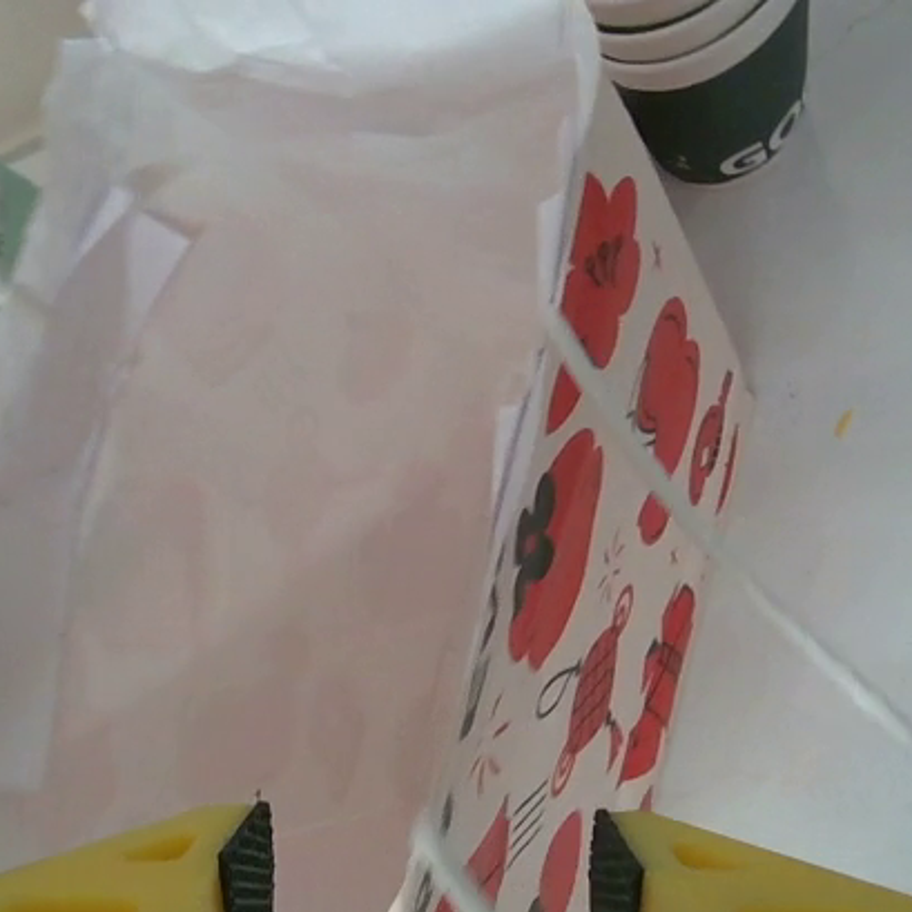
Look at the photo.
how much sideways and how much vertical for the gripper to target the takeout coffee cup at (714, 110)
Right by 104 millimetres, up by 68 millimetres
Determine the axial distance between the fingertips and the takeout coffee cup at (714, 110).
287 millimetres
